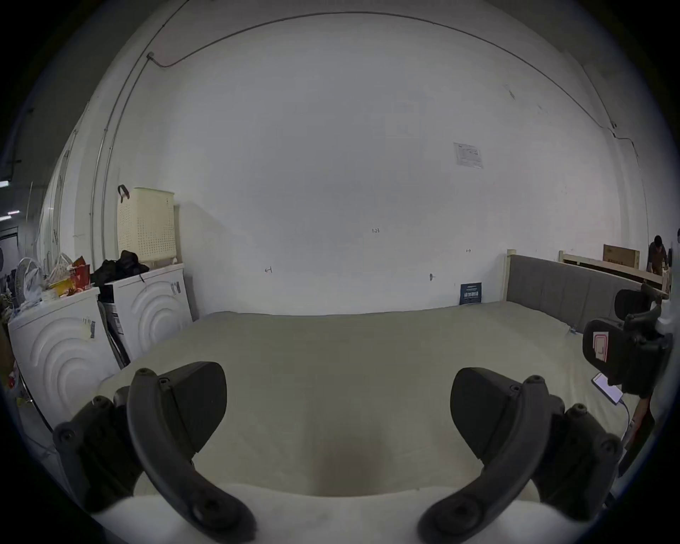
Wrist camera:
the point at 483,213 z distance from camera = 105.6 cm
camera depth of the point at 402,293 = 115.1 cm
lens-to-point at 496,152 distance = 97.6 cm
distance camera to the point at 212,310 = 120.4 cm
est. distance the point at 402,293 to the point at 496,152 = 124.0 cm
